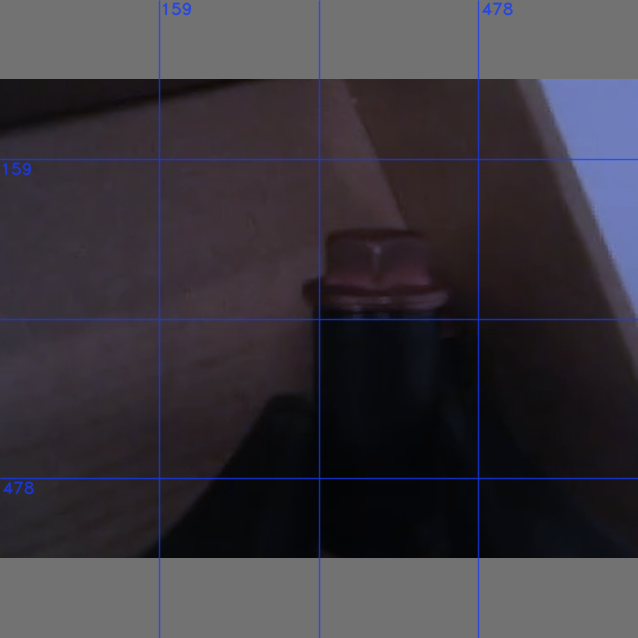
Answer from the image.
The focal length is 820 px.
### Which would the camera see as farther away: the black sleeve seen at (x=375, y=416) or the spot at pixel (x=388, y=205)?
The spot at pixel (x=388, y=205)

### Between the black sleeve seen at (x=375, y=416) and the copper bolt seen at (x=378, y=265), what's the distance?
Approximately 1.9 centimeters

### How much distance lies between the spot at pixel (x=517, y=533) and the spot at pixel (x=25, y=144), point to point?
Approximately 10.9 centimeters

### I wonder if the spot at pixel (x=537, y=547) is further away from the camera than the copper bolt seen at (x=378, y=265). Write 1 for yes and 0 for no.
0

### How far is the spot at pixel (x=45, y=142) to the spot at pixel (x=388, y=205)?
Approximately 6.6 centimeters

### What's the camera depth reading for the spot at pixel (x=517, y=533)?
Approximately 8.0 centimeters

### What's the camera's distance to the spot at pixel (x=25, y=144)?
Approximately 14.6 centimeters

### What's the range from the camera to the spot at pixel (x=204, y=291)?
Approximately 15.2 centimeters

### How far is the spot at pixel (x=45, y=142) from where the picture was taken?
Approximately 14.7 centimeters

